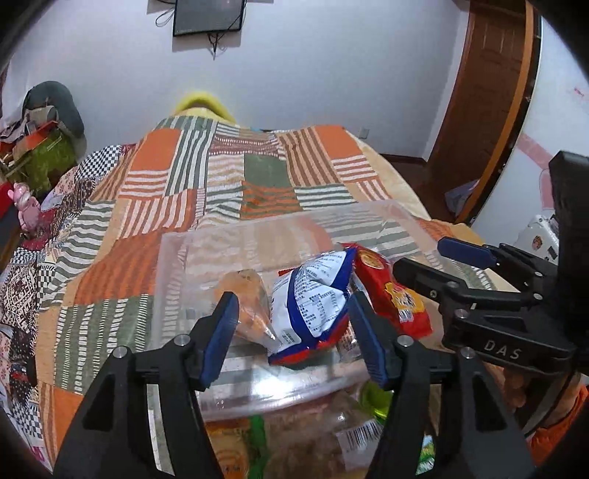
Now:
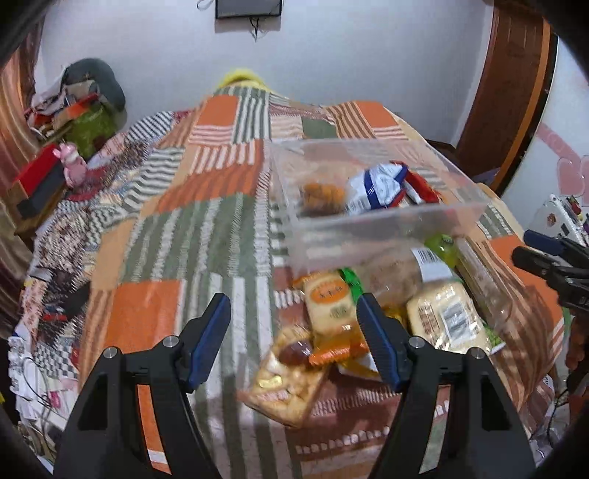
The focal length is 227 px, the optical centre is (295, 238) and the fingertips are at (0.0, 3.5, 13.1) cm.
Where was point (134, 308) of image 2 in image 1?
[67, 419]
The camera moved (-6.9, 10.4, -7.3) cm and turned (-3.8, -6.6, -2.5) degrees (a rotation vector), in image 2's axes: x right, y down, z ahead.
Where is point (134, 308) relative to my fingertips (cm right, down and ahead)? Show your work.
Same point in image 1: (67, 419)
Lens distortion: too large to triangulate
Depth by eye ≈ 19.6 cm
Right of the camera ≈ -17.9 cm
Down from the camera ≈ 7.8 cm
From the fingertips = (right, down, depth) − fingertips = (-17.9, 7.8, 19.6) − (0.0, 3.5, 13.1) = (-17.9, 4.3, 6.5) cm
Would closing now pinch that exact spot? no
